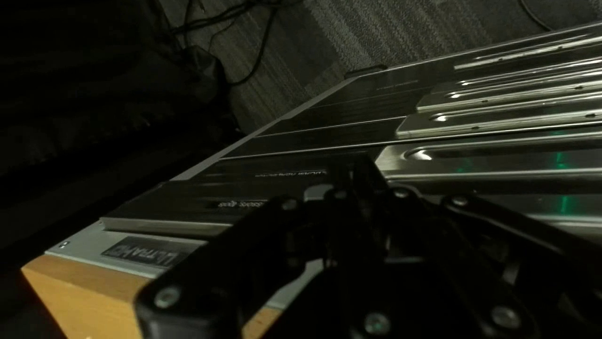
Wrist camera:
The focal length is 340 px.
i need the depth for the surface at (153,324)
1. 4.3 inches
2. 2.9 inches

2

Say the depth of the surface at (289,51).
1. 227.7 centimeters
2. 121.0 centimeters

2

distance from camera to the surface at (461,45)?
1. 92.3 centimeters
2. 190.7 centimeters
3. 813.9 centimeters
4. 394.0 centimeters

1

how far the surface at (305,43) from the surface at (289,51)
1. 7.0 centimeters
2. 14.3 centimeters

1

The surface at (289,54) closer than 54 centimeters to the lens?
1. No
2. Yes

1

